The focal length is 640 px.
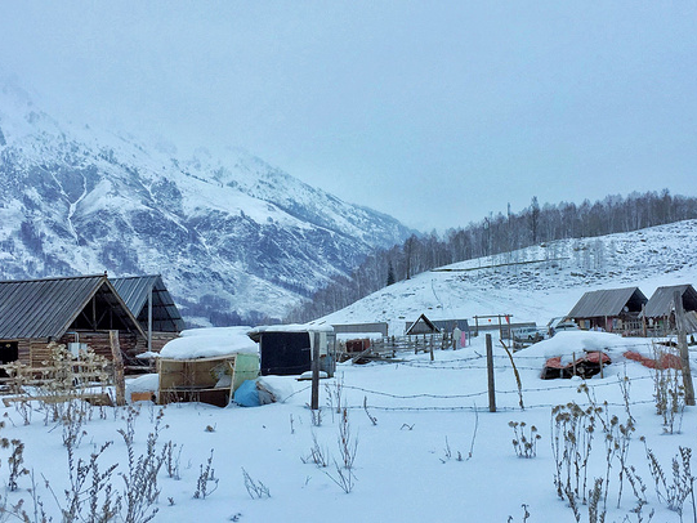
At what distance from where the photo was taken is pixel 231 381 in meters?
15.5

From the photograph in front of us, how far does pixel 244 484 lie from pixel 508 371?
16444 mm

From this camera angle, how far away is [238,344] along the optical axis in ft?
50.1

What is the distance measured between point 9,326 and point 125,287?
11.5 metres

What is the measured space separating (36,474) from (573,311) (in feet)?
176

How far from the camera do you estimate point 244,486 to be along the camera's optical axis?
7.36 m

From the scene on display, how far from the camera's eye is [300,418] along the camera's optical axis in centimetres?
1242

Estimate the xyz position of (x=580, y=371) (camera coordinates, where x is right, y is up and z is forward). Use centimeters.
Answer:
(694, -330, 1902)

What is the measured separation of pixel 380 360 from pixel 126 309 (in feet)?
51.0

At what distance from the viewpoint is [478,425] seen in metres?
11.0

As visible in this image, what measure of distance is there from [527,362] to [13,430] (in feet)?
52.8

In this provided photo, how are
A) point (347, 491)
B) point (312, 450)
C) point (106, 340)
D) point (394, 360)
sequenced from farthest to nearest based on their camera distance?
point (394, 360)
point (106, 340)
point (312, 450)
point (347, 491)

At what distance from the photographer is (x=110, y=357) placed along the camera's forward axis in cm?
3106

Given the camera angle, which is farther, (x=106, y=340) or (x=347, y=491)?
(x=106, y=340)

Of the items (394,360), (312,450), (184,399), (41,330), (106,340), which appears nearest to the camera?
(312,450)

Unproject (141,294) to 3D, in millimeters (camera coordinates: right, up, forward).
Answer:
(-11659, -1853, 36769)

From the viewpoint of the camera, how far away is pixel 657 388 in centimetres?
1065

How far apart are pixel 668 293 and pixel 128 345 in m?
37.3

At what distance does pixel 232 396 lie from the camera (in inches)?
588

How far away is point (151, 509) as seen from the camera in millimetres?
6267

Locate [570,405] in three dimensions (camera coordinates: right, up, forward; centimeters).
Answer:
(268, -173, 767)

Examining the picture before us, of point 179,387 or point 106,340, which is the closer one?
point 179,387

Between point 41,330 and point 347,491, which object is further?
point 41,330
